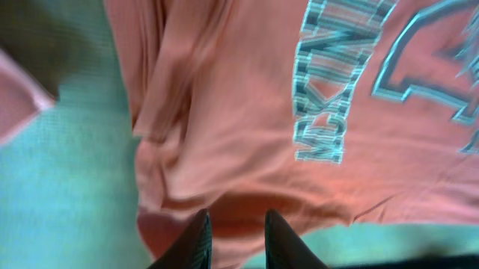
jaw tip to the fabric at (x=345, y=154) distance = 14.3 centimeters
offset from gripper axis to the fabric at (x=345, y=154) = right: 8.9 centimeters, down: 3.2 centimeters
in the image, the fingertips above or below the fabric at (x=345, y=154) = below
